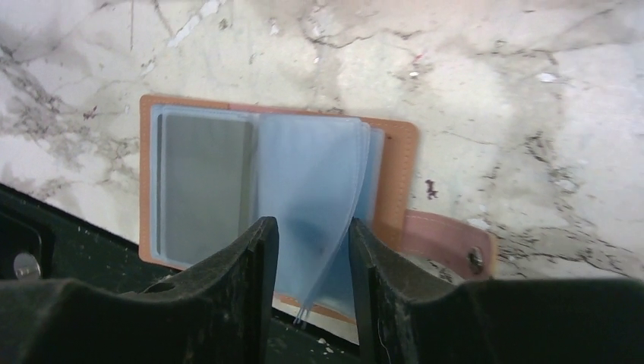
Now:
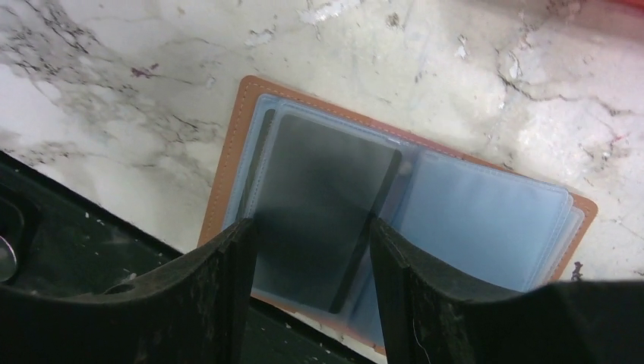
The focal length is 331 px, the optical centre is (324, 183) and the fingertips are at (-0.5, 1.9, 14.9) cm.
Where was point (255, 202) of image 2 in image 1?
[164, 190]
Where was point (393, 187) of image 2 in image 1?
[252, 152]
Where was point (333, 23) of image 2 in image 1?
[187, 40]
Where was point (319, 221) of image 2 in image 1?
[213, 193]
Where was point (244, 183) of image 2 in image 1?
[156, 177]
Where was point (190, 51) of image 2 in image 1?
[111, 91]
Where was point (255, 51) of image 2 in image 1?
[147, 78]
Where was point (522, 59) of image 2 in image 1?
[320, 19]
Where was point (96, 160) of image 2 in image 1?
[76, 185]
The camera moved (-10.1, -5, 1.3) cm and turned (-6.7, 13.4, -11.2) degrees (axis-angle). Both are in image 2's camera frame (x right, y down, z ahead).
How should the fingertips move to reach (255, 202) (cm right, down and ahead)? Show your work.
In image 1: (164, 190)
Lens distortion: small
Without the rotation = (164, 190) rotated by (6.7, -13.4, 11.2) degrees = (58, 104)
Parallax in x = 58 - 255 = -197 px
Pixels from centre = 58 - 324 = -266 px
Depth = (focal length * move right - pixels from centre * move ahead) / parallax = (331 * (-10.1) - (-266) * 1.3) / (-197) = (-3343.1 - (-345.8)) / (-197) = -2997.3 / (-197) = 15.2 cm
Right of the camera = (x - centre x) * depth / focal length = (255 - 324) * 15.2 / 331 = -3.2 cm
Down from the camera = (y - centre y) * depth / focal length = (202 - 183) * 15.2 / 331 = 0.9 cm
Offset = (right, down, depth) - fingertips = (-3.2, 0.9, 15.2) - (-0.5, 1.9, 14.9) = (-2.7, -1.0, 0.3) cm
If I closed now, would that point be between the fingertips? maybe
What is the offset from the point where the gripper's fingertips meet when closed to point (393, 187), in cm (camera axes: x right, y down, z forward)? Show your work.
In image 1: (252, 152)
Lens distortion: small
Without the rotation = (252, 152) rotated by (6.7, -13.4, 11.2) degrees = (175, 85)
Parallax in x = 175 - 393 = -218 px
Pixels from centre = 175 - 324 = -149 px
Depth = (focal length * move right - pixels from centre * move ahead) / parallax = (331 * (-10.1) - (-149) * 1.3) / (-218) = (-3343.1 - (-193.7)) / (-218) = -3149.4 / (-218) = 14.4 cm
Right of the camera = (x - centre x) * depth / focal length = (393 - 324) * 14.4 / 331 = 3.0 cm
Down from the camera = (y - centre y) * depth / focal length = (187 - 183) * 14.4 / 331 = 0.2 cm
Offset = (right, down, depth) - fingertips = (3.0, 0.2, 14.4) - (-0.5, 1.9, 14.9) = (3.5, -1.7, -0.5) cm
If I closed now, would that point be between the fingertips? maybe
